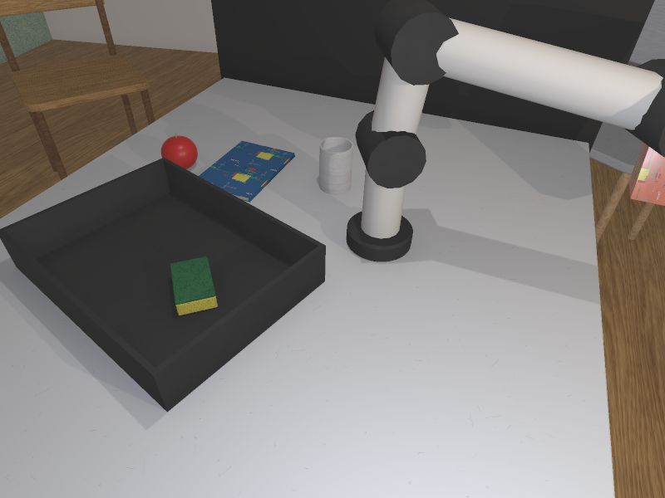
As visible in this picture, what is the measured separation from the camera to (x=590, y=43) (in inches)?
39.97

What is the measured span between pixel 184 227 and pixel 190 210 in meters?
0.05

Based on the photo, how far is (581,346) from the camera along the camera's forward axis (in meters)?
0.66

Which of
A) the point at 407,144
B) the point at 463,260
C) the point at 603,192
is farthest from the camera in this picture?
the point at 603,192

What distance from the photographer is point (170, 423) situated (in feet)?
1.82

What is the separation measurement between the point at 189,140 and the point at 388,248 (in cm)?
49.4

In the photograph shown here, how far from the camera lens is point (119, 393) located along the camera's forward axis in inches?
23.06

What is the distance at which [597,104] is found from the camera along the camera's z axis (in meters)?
0.55

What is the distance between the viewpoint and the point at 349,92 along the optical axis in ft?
4.22

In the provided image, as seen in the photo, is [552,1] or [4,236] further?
[552,1]

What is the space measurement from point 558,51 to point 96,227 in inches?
30.11

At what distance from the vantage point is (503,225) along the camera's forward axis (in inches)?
34.42

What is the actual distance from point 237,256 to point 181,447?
1.086 ft

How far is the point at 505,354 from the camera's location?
0.65 m

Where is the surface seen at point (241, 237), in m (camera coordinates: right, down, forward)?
(-0.160, -0.020, 0.822)

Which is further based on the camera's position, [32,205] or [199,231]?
[32,205]

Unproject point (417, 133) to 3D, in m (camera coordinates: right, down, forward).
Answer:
(0.211, -0.288, 1.156)

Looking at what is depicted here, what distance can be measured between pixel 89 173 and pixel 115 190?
7.98 inches

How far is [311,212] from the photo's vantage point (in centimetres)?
89.1

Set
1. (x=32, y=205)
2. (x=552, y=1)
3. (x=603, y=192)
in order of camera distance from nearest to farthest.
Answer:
(x=32, y=205) → (x=552, y=1) → (x=603, y=192)

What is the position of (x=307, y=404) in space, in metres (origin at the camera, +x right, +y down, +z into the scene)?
(-0.031, 0.194, 0.580)

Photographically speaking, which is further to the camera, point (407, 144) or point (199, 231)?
point (199, 231)

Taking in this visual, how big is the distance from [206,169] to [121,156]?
21.2cm
